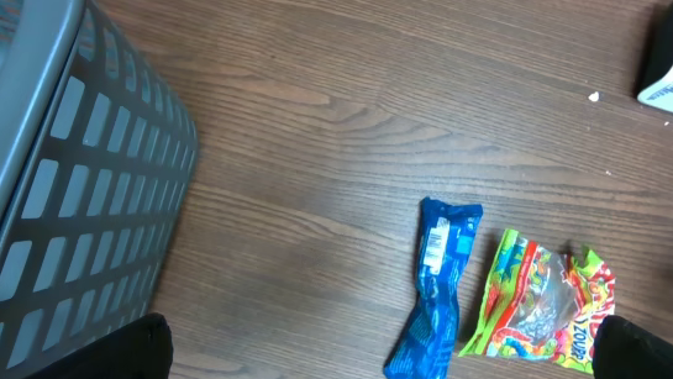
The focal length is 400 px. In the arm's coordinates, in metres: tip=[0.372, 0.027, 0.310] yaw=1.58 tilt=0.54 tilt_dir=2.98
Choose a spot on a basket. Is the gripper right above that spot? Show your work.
Basket: at (88, 132)
Going straight down, the gripper lands at: (343, 250)
Gap right in the image ≈ -0.133 m
Gap up in the image ≈ 0.070 m
Image right, in the arm's axes = (cos(yaw), sin(yaw)) = (cos(1.58), sin(1.58)) = (-0.009, 1.000)
Image up, in the arm's axes = (-sin(yaw), cos(yaw)) = (-1.000, -0.009)
Move = gap right × image right + gap up × image up = -0.133 × (-0.009, 1.000) + 0.070 × (-1.000, -0.009) = (-0.069, -0.134) m
New position = tip + move = (0.372, 0.027) + (-0.069, -0.134) = (0.303, -0.107) m
Distance to move = √((-0.069)² + (-0.134)²) = 0.151 m
Lined up (within 0.02 m)? 0.151 ≥ 0.02, so no
